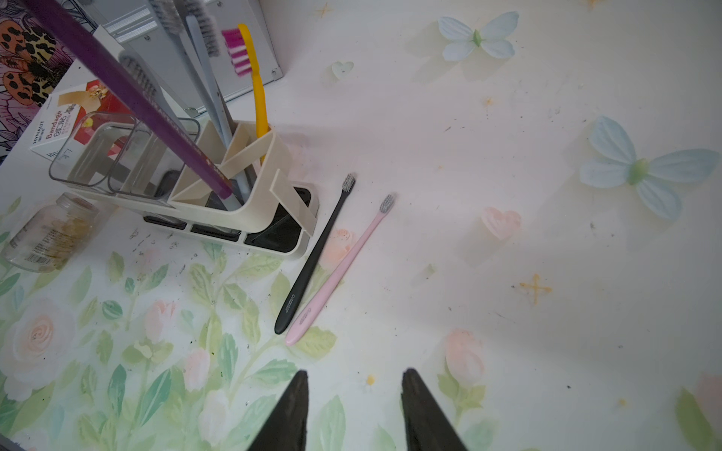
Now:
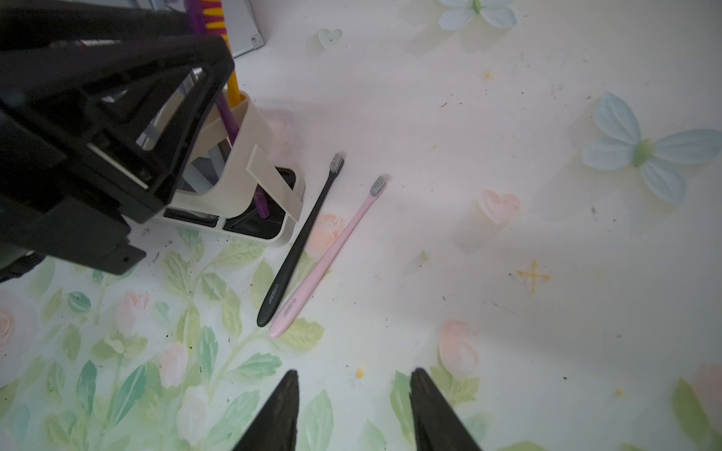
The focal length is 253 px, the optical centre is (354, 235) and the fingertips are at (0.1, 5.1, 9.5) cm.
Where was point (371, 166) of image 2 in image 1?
[380, 185]
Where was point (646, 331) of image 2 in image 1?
[647, 342]
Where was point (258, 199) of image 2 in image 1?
[278, 216]
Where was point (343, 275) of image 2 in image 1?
[354, 286]
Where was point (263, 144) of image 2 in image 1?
[284, 168]
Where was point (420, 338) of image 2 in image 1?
[427, 347]
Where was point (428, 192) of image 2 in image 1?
[434, 209]
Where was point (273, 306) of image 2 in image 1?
[289, 315]
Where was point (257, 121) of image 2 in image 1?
[280, 147]
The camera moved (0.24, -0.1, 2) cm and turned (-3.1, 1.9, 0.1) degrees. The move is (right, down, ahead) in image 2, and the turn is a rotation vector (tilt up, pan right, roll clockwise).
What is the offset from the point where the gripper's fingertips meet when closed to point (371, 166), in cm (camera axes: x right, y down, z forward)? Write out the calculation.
Same point in image 1: (380, 185)
Lens distortion: small
Without the rotation = (380, 185) rotated by (3.1, -1.9, -0.1) degrees = (372, 171)
Parallax in y = 171 − 166 = 5 px, too small to triangulate
Depth by eye ≈ 28.1 cm
Right of the camera ≈ 1.9 cm
Down from the camera ≈ -7.2 cm
From the fingertips = (right, down, depth) − fingertips = (1.9, -7.2, 28.1) − (0.1, 5.1, 9.5) = (1.8, -12.3, 18.6) cm
Would the fingertips close on that exact spot? no
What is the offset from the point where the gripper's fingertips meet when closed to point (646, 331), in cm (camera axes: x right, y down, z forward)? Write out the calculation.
Same point in image 1: (647, 342)
Lens distortion: small
Without the rotation = (647, 342) rotated by (3.1, -1.9, -0.1) degrees = (623, 322)
Parallax in x = 623 − 646 = -23 px
Pixels from centre = 623 − 354 = 269 px
Depth = (focal length × move right − pixels from centre × move ahead) / parallax = (253 × 0.24 − 269 × 2) / (-23) = (60.72 − 538) / (-23) = -477.28 / (-23) = 20.8 cm
Right of the camera ≈ 24.1 cm
Down from the camera ≈ 7.3 cm
From the fingertips = (right, down, depth) − fingertips = (24.1, 7.3, 20.8) − (0.1, 5.1, 9.5) = (24.0, 2.2, 11.3) cm
Would the fingertips close on that exact spot? no
